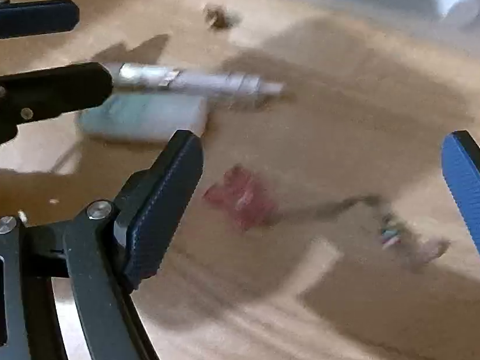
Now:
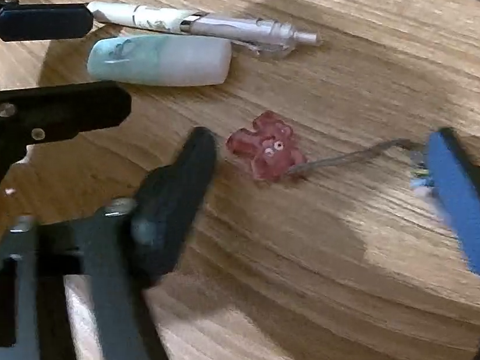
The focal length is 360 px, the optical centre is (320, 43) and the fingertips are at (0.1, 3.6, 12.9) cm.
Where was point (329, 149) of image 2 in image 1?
[297, 201]
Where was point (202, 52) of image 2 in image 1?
[181, 109]
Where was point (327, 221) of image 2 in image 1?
[296, 270]
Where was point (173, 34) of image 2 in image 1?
[155, 93]
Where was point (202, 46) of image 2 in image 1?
[181, 104]
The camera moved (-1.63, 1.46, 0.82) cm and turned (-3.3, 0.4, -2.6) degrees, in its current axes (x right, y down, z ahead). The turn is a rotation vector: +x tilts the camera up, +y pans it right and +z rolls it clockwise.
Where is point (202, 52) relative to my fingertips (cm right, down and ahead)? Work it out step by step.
In image 1: (181, 109)
Lens distortion: too large to triangulate
Depth by eye ≈ 14.1 cm
Right of the camera ≈ -4.8 cm
Down from the camera ≈ 0.3 cm
From the fingertips = (right, down, depth) - fingertips = (-4.8, 0.3, 14.1) - (0.1, 3.6, 12.9) = (-4.9, -3.3, 1.2) cm
Between the fingers? no
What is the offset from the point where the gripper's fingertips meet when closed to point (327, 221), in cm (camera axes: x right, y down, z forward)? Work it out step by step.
In image 1: (296, 270)
Lens distortion: too large to triangulate
Depth by eye ≈ 11.0 cm
Right of the camera ≈ 0.3 cm
Down from the camera ≈ 5.9 cm
From the fingertips = (right, down, depth) - fingertips = (0.3, 5.9, 11.0) - (0.1, 3.6, 12.9) = (0.2, 2.3, -1.9) cm
Between the fingers? maybe
